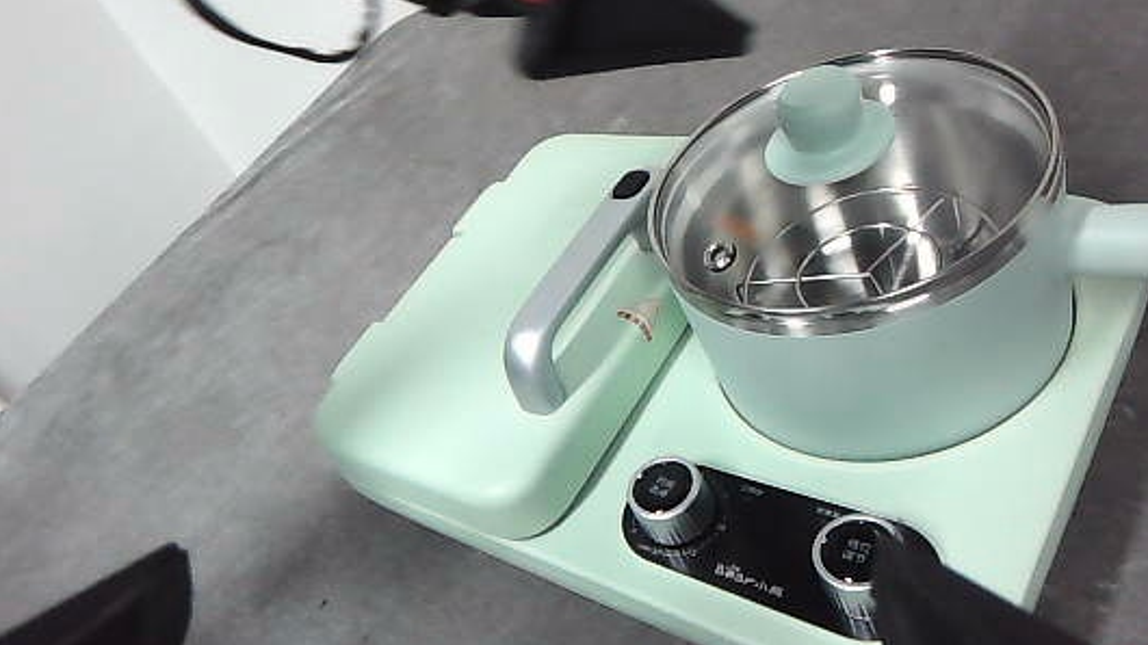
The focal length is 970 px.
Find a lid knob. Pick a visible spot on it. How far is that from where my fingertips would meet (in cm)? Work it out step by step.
Where the fingertips would meet: at (538, 573), depth ≈ 12.3 cm
Lid knob: at (832, 135), depth ≈ 36.7 cm
Forward = object depth − fingertip depth = 36.7 − 12.3 = 24.4 cm
Right of the fingertips ≈ 11.2 cm
Down from the fingertips ≈ -10.6 cm
Distance = √(forward² + right² + down²) = √(24.4² + 11.2² + (-10.6)²) = 28.9 cm
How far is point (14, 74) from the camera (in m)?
1.41
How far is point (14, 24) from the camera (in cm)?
139.4
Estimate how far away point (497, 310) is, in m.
0.52
